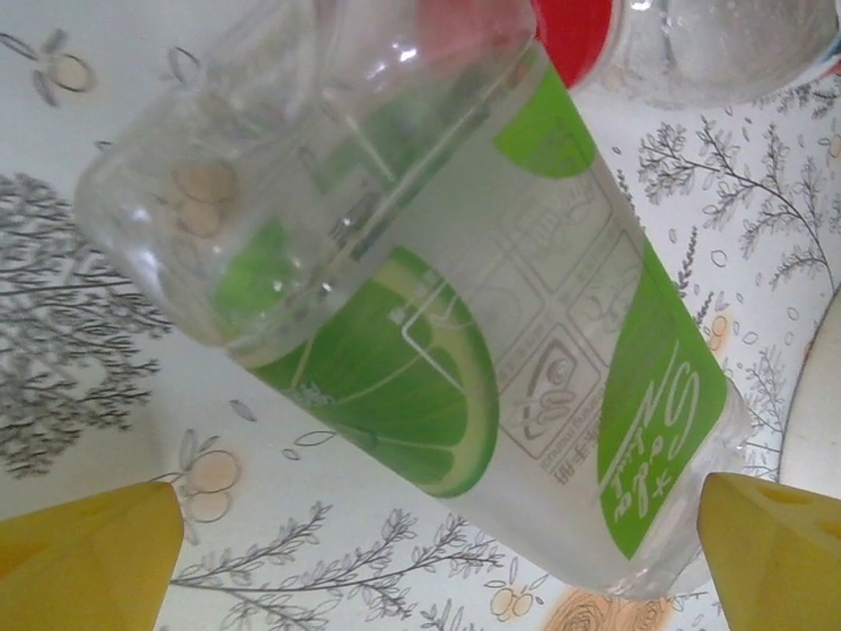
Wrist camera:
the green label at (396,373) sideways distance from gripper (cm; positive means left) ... +0.6
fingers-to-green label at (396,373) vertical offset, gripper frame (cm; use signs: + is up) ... +3.4
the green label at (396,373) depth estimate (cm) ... 7.1
